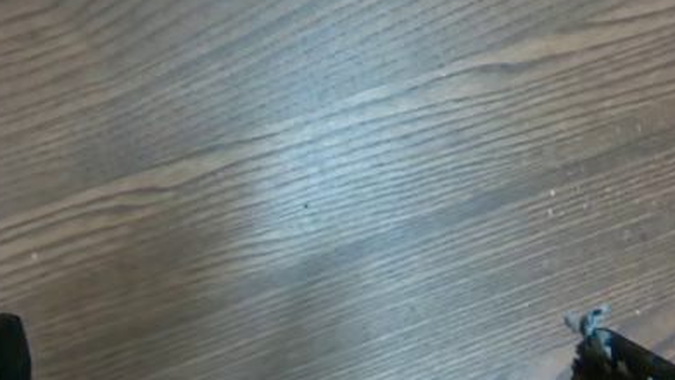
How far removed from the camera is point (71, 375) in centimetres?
27.4

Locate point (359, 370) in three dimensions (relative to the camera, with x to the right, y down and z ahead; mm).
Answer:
(11, 92, 295)

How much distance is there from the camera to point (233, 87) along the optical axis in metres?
0.291

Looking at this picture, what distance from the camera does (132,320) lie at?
0.279 m

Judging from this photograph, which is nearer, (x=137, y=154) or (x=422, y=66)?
(x=137, y=154)

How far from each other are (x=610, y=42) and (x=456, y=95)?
9.8cm

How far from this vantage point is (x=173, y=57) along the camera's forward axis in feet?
0.942

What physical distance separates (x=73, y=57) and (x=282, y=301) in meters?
0.166

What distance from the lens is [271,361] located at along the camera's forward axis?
288 mm

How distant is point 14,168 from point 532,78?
28.0cm

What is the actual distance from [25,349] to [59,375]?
205mm

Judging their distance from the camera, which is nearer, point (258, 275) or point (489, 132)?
point (258, 275)

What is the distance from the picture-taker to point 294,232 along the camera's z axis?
292mm

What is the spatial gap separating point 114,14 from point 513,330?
0.269m

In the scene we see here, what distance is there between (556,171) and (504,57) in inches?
2.73

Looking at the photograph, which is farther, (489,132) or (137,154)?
(489,132)

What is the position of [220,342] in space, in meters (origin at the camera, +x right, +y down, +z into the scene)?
(-0.059, 0.077, 0.285)

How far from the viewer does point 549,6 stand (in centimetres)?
31.8

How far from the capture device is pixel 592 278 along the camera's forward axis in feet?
1.035

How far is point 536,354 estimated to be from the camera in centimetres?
30.9

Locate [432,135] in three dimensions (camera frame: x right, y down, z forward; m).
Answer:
(0.051, -0.030, 0.305)
